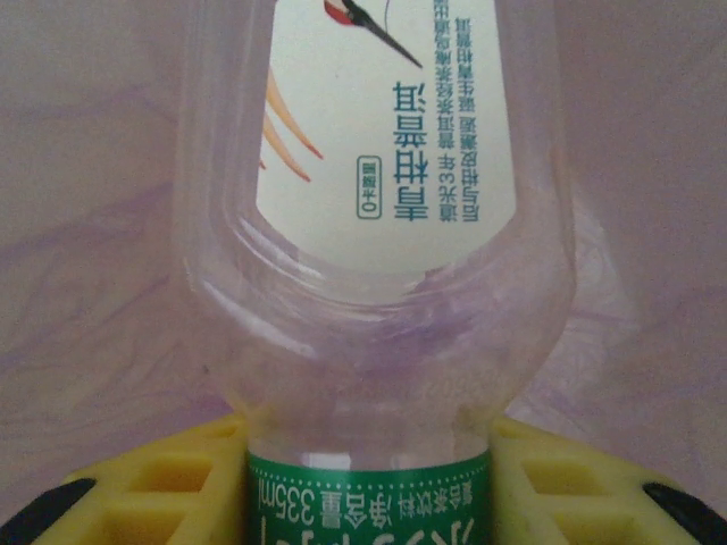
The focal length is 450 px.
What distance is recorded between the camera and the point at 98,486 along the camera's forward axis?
0.204ft

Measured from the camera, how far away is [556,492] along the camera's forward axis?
72mm

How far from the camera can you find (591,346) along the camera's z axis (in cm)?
23.4

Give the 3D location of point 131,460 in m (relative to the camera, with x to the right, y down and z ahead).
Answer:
(-0.036, 0.030, 0.070)

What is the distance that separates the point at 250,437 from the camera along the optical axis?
0.242 feet

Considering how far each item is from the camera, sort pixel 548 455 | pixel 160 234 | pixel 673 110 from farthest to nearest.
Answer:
pixel 160 234 → pixel 673 110 → pixel 548 455

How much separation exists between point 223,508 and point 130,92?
292mm

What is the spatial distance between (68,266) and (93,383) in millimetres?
79

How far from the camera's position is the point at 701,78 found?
219mm

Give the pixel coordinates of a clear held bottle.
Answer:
(375,284)

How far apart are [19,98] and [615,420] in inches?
16.28

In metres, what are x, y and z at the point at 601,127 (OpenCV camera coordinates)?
(0.124, -0.075, 0.228)

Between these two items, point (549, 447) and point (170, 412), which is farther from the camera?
point (170, 412)

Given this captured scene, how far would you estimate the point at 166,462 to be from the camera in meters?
0.072

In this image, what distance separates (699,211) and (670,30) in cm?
9.2

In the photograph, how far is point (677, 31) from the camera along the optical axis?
0.724 feet

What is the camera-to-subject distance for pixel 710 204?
0.221 m
